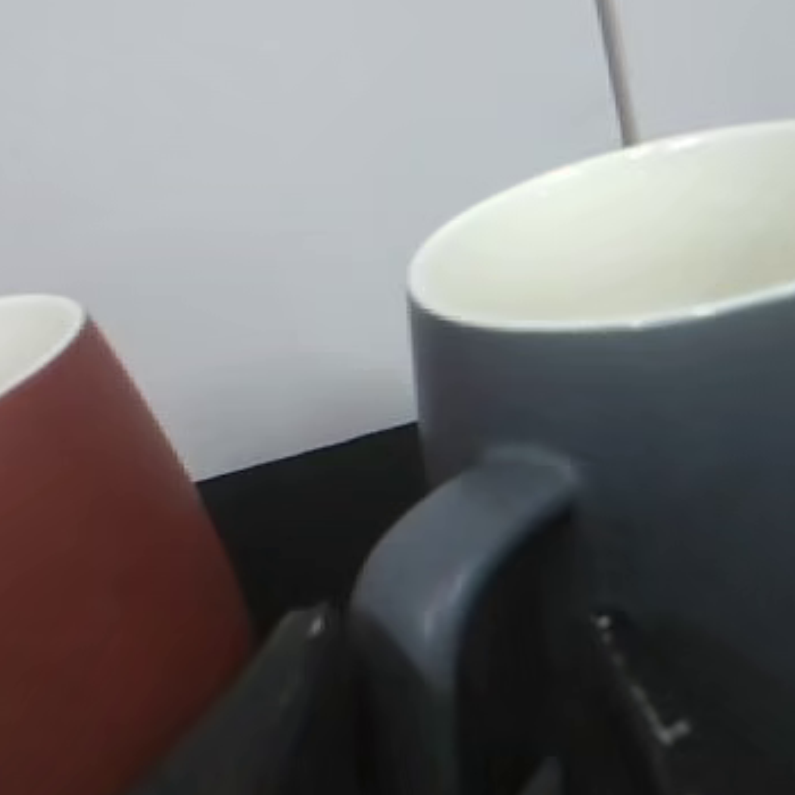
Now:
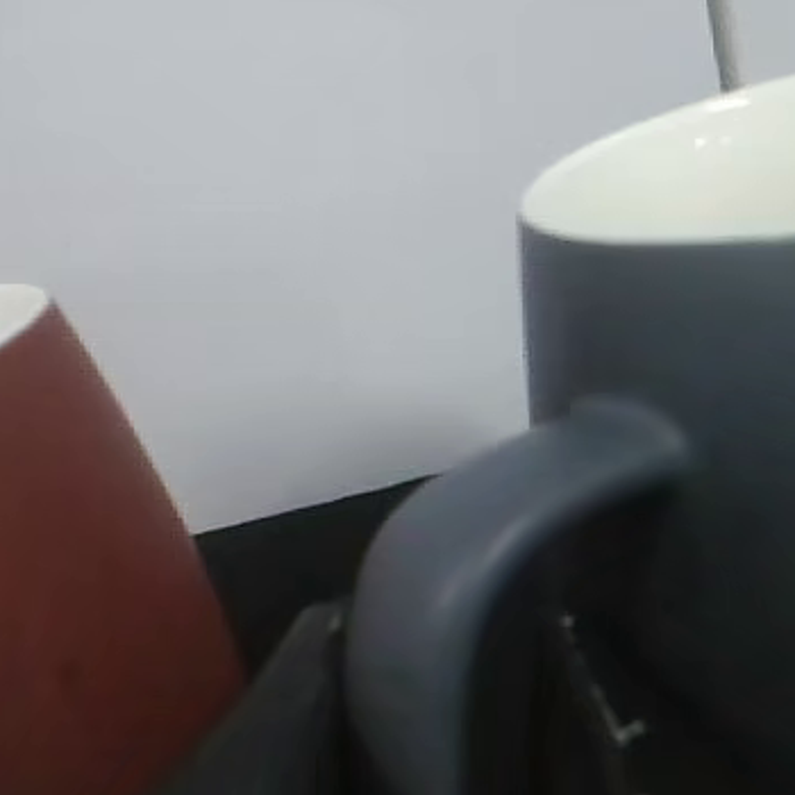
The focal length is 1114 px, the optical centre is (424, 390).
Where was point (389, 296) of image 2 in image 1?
[347, 278]
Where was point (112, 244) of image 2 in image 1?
[108, 236]
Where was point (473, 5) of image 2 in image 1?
[415, 32]
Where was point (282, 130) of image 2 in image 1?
[254, 138]
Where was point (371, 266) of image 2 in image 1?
[331, 253]
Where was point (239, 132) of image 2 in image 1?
[217, 140]
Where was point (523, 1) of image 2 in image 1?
[458, 28]
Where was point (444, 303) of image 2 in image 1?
[394, 283]
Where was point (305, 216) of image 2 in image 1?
[274, 211]
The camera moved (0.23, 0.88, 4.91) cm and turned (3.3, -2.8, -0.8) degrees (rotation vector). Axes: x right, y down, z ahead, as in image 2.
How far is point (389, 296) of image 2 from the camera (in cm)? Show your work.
In image 1: (347, 278)
Lens distortion: small
With the camera's turn undone = (347, 278) rotated by (-3.3, 2.8, 0.8) degrees = (403, 342)
Disparity in y = 342 − 296 = 46 px
Pixels from centre = 342 − 390 = -48 px
Depth = (focal length × move down − pixels from centre × move ahead) ÷ disparity = (1114 × 0.88 − (-48) × 4.91) ÷ 46 = (980.32 − (-235.68)) ÷ 46 = 1216 ÷ 46 = 26.4 cm
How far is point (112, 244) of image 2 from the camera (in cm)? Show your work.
In image 1: (108, 236)
Lens distortion: small
With the camera's turn undone = (108, 236) rotated by (-3.3, 2.8, 0.8) degrees = (170, 299)
Disparity in x = 170 − 112 = 58 px
Pixels from centre = 170 − 424 = -254 px
Depth = (focal length × move right − pixels from centre × move ahead) ÷ disparity = (1114 × 0.23 − (-254) × 4.91) ÷ 58 = (256.22 − (-1247.14)) ÷ 58 = 1503.36 ÷ 58 = 25.9 cm
